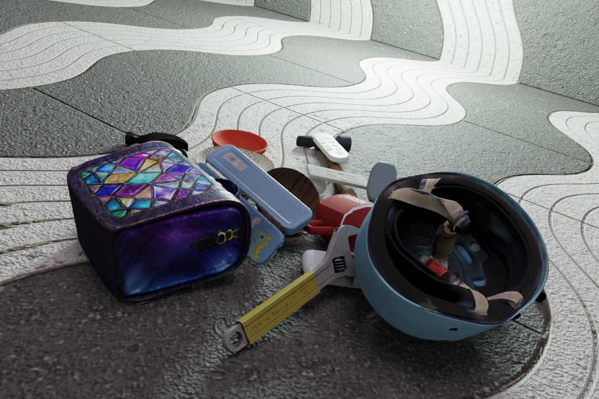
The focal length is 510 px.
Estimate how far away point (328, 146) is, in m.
1.118
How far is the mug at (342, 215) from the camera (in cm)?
80.1
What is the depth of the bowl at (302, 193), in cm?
87.0
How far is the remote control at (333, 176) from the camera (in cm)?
97.6
